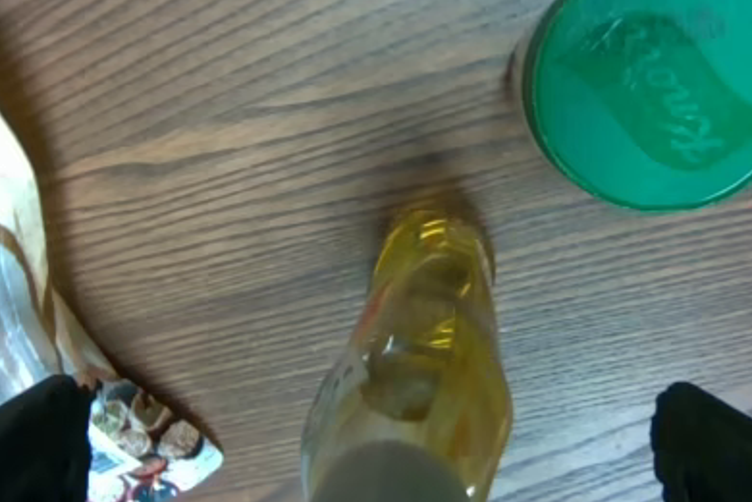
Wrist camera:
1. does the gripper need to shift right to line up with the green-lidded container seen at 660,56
Yep
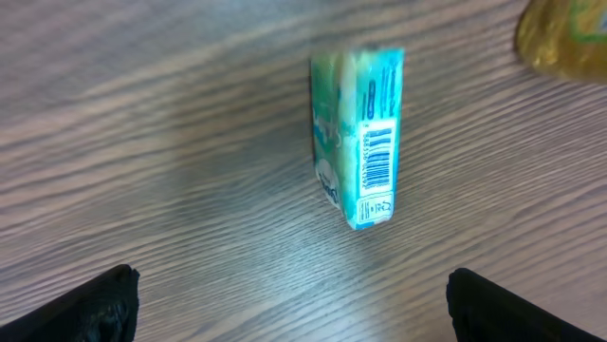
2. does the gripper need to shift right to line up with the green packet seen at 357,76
Yep
